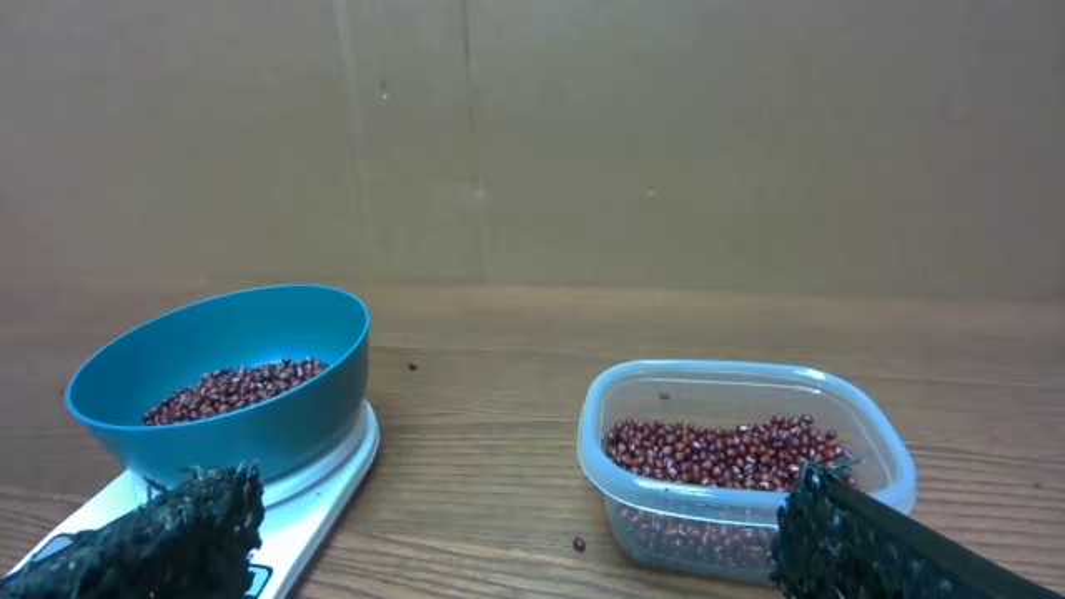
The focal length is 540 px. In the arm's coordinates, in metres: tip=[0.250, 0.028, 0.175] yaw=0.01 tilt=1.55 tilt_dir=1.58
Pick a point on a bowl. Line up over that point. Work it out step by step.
Bowl: pixel (257, 325)
Spot straight below the gripper: below the image
Offset right in the image ≈ -0.211 m
Offset up in the image ≈ 0.284 m
Image right, in the arm's axes = (cos(yaw), sin(yaw)) = (cos(0.01), sin(0.01)) = (1.000, 0.010)
Image up, in the arm's axes = (-sin(yaw), cos(yaw)) = (-0.010, 1.000)
Move = offset right × image right + offset up × image up = -0.211 × (1.000, 0.010) + 0.284 × (-0.010, 1.000) = (-0.214, 0.282) m
Goal = tip + move = (0.250, 0.028) + (-0.214, 0.282) = (0.036, 0.310) m
Distance to move = √((-0.214)² + 0.282²) = 0.354 m
Lined up already (within 0.02 m)? 0.354 ≥ 0.02, so no
